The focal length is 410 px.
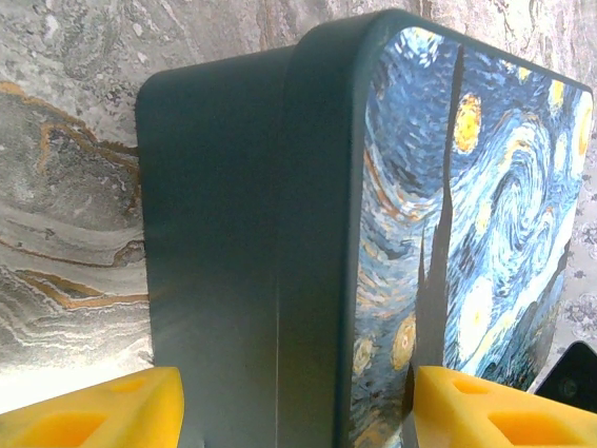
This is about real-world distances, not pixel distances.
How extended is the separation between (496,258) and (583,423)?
0.184 ft

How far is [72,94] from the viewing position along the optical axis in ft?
0.33

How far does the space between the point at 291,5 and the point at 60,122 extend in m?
0.09

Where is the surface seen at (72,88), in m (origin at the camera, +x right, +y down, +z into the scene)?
(-0.055, -0.033, 0.099)

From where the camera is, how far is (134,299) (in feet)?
0.39

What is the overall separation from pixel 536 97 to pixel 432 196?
0.208 ft

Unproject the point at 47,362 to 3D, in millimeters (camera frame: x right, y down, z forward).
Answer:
(-65, 36, 104)

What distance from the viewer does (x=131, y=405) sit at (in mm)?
70

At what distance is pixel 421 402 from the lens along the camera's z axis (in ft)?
0.28

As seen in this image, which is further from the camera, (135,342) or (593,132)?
(593,132)

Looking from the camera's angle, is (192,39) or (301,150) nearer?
(301,150)

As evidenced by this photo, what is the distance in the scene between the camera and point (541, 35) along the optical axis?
1.138ft

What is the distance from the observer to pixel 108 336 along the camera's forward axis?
115 mm

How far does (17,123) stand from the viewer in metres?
0.09

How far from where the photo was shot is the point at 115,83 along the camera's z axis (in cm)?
10.7

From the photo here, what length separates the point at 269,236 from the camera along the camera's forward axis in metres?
0.08

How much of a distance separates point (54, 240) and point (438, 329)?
0.10 meters

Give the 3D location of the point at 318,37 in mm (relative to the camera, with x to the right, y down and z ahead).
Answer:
(3, -29, 64)

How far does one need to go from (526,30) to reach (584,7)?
17.8 cm

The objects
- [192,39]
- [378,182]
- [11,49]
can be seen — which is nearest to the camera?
[378,182]

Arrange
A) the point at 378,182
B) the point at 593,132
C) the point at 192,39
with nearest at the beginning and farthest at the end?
the point at 378,182 < the point at 192,39 < the point at 593,132
